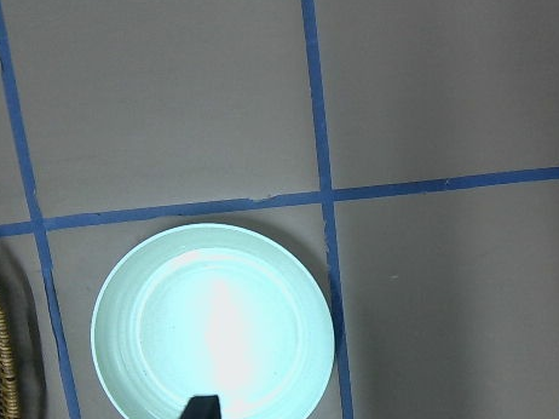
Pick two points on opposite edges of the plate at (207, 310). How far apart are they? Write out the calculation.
Actual size: about 19.8 cm
Opposite edges: (94, 315), (333, 359)
Apparent size = sqrt((333 - 94)^2 + (359 - 315)^2) = 243 px
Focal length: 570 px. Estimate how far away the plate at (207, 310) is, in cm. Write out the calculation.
Depth = focal length * actual size / apparent size = 570 * 19.8 / 243 = 46.4 cm
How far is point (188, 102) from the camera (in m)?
0.45
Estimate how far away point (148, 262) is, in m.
0.46
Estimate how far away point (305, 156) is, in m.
0.46
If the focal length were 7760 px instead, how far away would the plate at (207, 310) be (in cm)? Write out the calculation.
Depth = focal length * actual size / apparent size = 7760 * 19.8 / 243 = 632.3 cm
